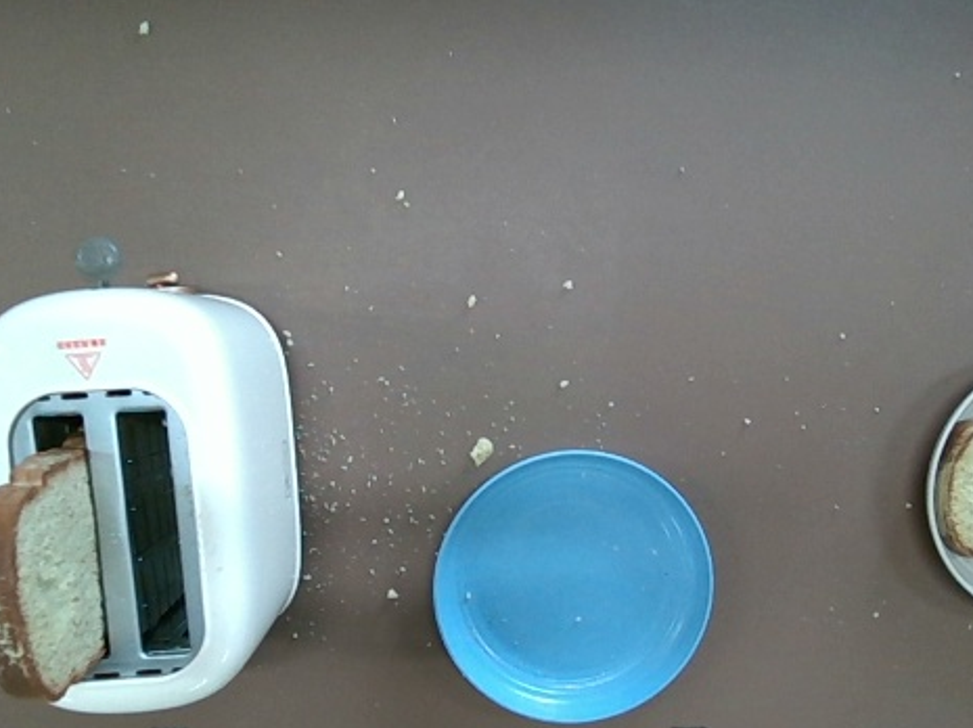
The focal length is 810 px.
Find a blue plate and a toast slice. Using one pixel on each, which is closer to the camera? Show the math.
Blue plate: at (576, 567), depth ≈ 58.6 cm
Toast slice: at (38, 593), depth ≈ 35.5 cm
Compare the depths: 35.5 < 58.6
Closer to the camera: toast slice
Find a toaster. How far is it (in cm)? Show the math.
Location: (168, 373)
Edges: (96, 287), (131, 710)
Size in the image = √((131 − 96)² + (710 − 287)²) = 424 px
Real size ≈ 21.7 cm
Depth = focal length × real size ÷ size in the image = 810 × 21.7 ÷ 424 = 41.5 cm
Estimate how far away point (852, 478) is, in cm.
59.6
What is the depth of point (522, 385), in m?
0.57
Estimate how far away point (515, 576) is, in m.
0.58
